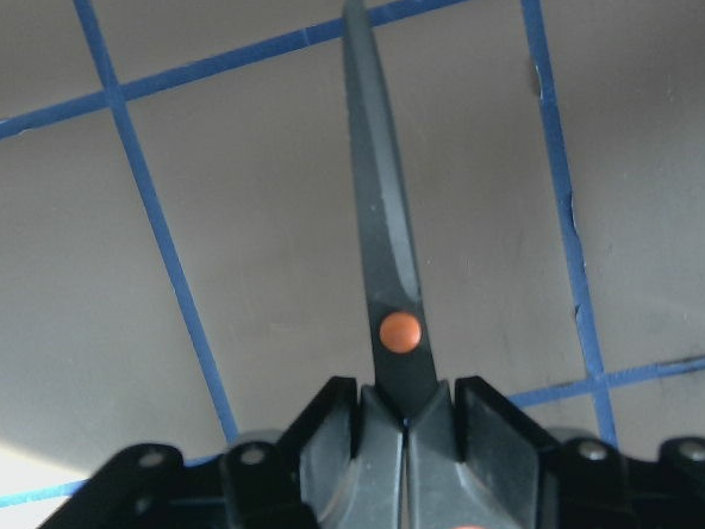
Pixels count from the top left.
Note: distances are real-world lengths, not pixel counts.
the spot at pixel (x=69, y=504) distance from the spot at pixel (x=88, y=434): 32.6 centimetres
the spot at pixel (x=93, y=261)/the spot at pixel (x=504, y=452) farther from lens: The spot at pixel (x=93, y=261)
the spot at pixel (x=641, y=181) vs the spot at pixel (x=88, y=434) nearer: The spot at pixel (x=641, y=181)
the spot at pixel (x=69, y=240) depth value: 34.8 centimetres
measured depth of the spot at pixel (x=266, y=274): 34.3 centimetres
